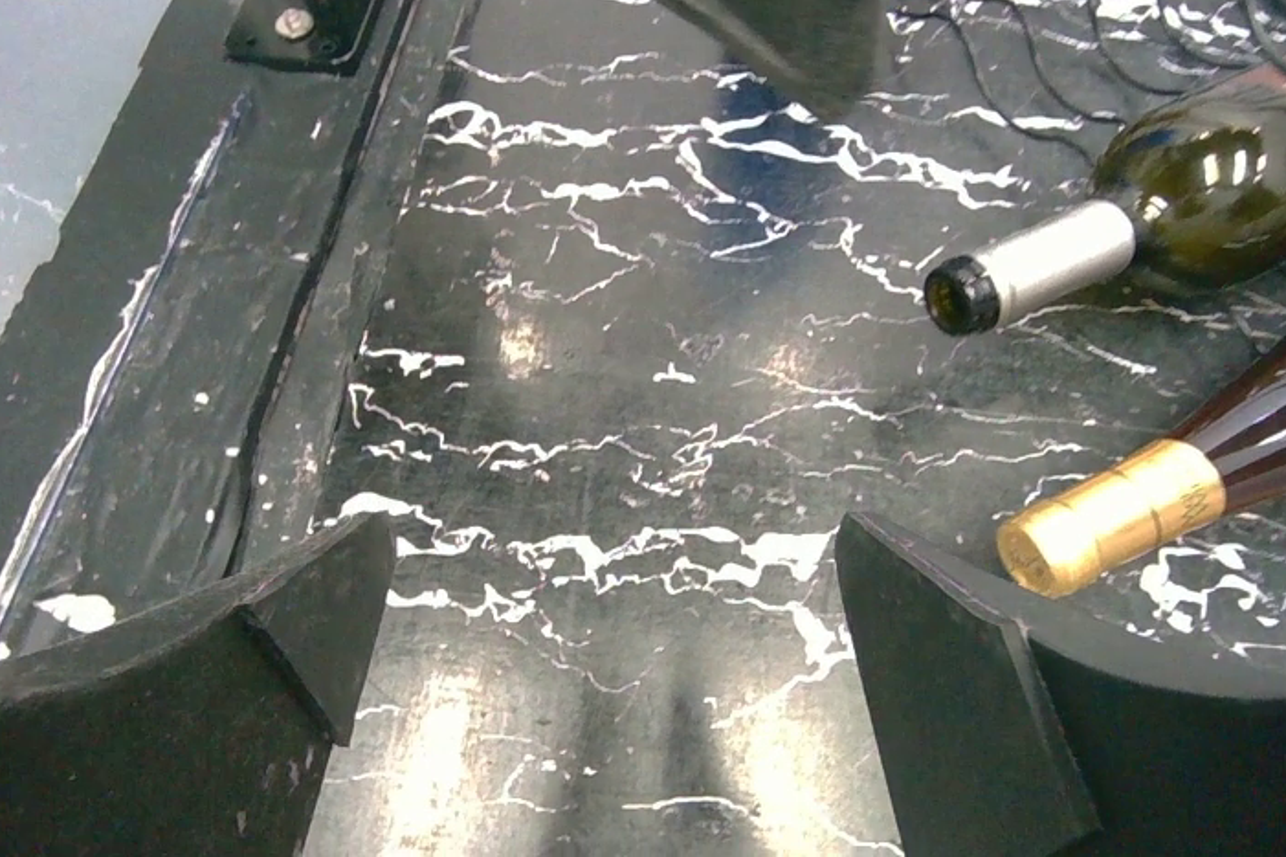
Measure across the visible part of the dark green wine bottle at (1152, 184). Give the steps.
Real size ≈ 6.7 cm
Opposite edges: (1127, 127), (1199, 290)
Size in pixels = √((1199 − 1127)² + (290 − 127)²) = 178 px
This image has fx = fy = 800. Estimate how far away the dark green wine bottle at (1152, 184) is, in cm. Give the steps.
Distance = focal length × real size ÷ size in pixels = 800 × 6.7 ÷ 178 = 30.1 cm
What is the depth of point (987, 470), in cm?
30.6
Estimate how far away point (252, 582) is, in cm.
10.6
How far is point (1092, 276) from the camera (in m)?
0.279
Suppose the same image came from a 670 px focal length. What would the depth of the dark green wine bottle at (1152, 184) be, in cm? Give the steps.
Distance = focal length × real size ÷ size in pixels = 670 × 6.7 ÷ 178 = 25.2 cm
